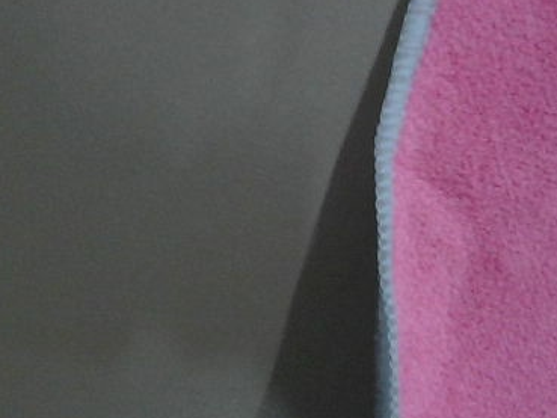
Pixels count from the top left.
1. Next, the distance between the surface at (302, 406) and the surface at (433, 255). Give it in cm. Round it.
5 cm.
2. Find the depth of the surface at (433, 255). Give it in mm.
181 mm.
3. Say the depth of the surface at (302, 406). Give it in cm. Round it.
18 cm.
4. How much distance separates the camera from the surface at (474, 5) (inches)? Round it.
7 in.
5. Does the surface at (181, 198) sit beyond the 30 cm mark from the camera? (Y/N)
N.
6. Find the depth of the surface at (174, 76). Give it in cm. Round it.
16 cm.
